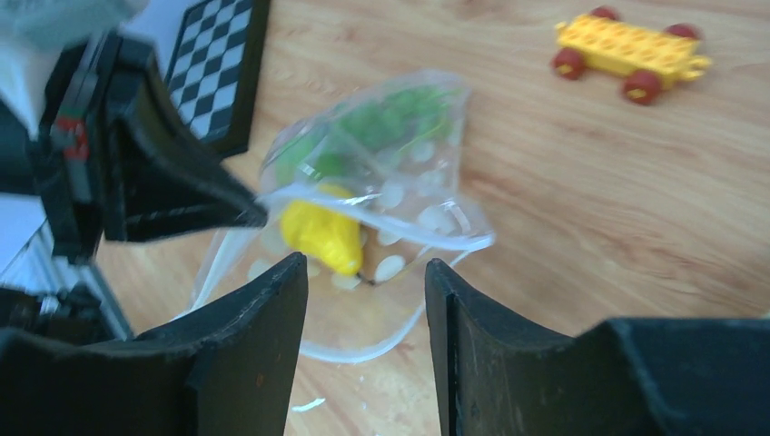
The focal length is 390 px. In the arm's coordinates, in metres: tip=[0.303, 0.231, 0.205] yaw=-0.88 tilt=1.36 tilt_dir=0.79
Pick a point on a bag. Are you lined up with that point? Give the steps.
Bag: pixel (383, 204)
Spot straight below the gripper: (471, 338)
Offset right in the image ≈ -0.069 m
Offset up in the image ≈ 0.126 m
Image right, in the arm's axes = (cos(yaw), sin(yaw)) = (cos(-0.88), sin(-0.88)) = (0.637, -0.771)
Image up, in the arm's axes = (-sin(yaw), cos(yaw)) = (0.771, 0.637)
Move = offset right × image right + offset up × image up = -0.069 × (0.637, -0.771) + 0.126 × (0.771, 0.637) = (0.053, 0.133) m
Goal = tip + move = (0.303, 0.231) + (0.053, 0.133) = (0.356, 0.364) m
Distance to move = √(0.053² + 0.133²) = 0.143 m
Lined up (within 0.02 m)? 0.143 ≥ 0.02, so no
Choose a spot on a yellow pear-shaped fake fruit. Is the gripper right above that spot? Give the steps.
Yellow pear-shaped fake fruit: pixel (319, 232)
Spot straight below the gripper: (471, 338)
Offset right in the image ≈ -0.113 m
Offset up in the image ≈ 0.088 m
Image right, in the arm's axes = (cos(yaw), sin(yaw)) = (cos(-0.88), sin(-0.88)) = (0.637, -0.771)
Image up, in the arm's axes = (-sin(yaw), cos(yaw)) = (0.771, 0.637)
Move = offset right × image right + offset up × image up = -0.113 × (0.637, -0.771) + 0.088 × (0.771, 0.637) = (-0.004, 0.143) m
Goal = tip + move = (0.303, 0.231) + (-0.004, 0.143) = (0.299, 0.374) m
Distance to move = √((-0.004)² + 0.143²) = 0.143 m
Lined up (within 0.02 m)? 0.143 ≥ 0.02, so no
